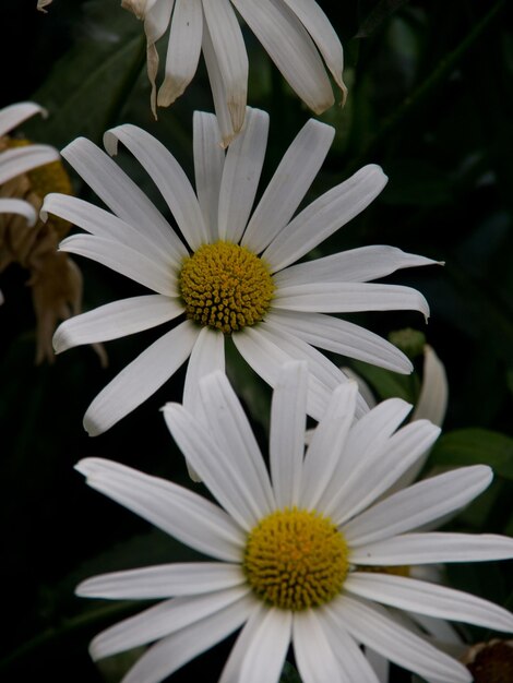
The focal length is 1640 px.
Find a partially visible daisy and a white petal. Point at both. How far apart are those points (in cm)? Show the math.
Partially visible daisy: at (228, 263), depth ≈ 33.5 cm
White petal: at (167, 508), depth ≈ 28.5 cm
Difference across the image ≈ 4.6 cm
Depth difference = 33.5 − 28.5 = 5.0 cm
Distance = √(difference across the image² + depth difference²) = √(4.6² + 5.0²) = 6.8 cm
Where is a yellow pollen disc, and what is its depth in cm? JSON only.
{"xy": [296, 560], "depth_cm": 29.9}
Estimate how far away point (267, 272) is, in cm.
33.9
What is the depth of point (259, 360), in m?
0.32
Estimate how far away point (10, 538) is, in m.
0.39
